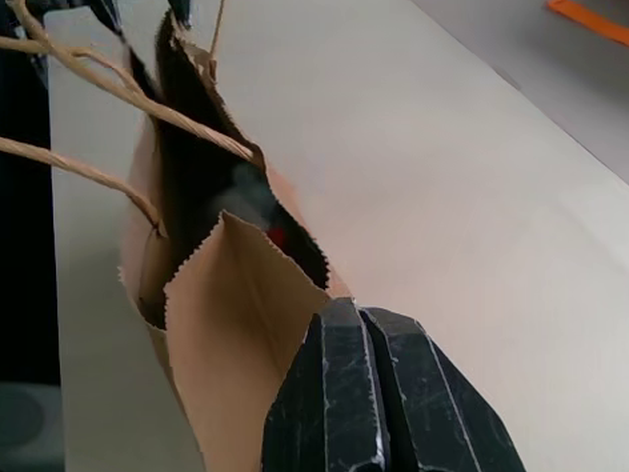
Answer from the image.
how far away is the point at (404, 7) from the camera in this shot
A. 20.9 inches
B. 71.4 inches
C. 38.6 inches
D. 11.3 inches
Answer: A.
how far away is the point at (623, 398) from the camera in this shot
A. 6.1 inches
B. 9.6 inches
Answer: B.
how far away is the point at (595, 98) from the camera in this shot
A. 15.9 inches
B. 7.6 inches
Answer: A.
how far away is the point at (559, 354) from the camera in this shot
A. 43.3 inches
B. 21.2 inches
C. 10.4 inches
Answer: C.
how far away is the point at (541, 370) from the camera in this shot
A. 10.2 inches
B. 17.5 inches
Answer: A.
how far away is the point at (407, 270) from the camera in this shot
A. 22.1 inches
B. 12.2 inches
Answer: B.
